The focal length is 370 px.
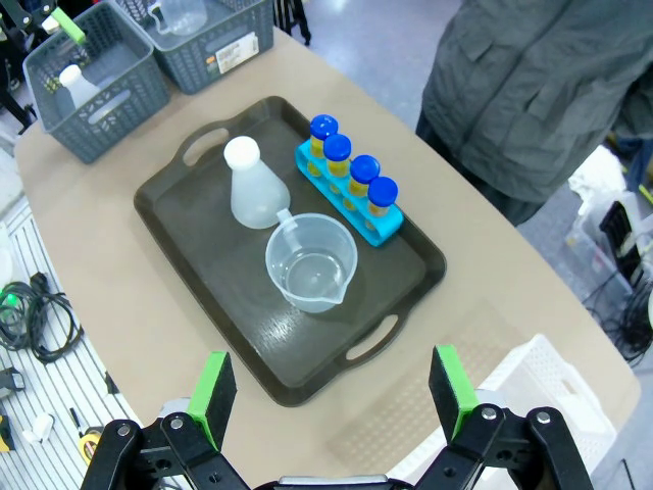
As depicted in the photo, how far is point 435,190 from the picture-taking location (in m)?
0.54

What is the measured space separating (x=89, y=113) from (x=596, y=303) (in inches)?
73.34

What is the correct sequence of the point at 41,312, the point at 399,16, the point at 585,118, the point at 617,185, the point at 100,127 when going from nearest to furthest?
the point at 585,118 → the point at 100,127 → the point at 41,312 → the point at 617,185 → the point at 399,16

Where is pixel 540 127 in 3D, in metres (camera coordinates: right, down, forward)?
(0.333, -0.195, 0.490)

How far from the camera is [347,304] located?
0.48 meters

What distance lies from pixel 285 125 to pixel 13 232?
28.05 inches

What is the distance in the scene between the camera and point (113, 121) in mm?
528

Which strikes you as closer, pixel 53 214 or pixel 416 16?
pixel 53 214

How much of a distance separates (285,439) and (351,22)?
86.06 inches

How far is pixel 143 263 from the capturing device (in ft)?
1.65

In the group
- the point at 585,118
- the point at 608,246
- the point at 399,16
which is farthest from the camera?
the point at 399,16

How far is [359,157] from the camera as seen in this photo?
0.42m

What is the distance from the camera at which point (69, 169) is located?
557mm

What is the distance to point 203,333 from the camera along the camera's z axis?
1.552 feet

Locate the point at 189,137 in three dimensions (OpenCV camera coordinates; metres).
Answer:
(-0.210, -0.175, 0.520)

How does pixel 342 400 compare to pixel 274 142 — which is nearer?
pixel 342 400

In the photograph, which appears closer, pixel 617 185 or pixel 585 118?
pixel 585 118

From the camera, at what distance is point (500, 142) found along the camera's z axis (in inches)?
22.04

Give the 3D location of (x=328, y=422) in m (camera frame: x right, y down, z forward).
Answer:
(0.001, 0.216, 0.438)

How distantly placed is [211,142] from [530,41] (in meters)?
0.51

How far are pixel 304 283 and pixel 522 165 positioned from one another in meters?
0.42

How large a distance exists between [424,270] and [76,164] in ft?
2.06

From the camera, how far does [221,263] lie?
49.6 cm
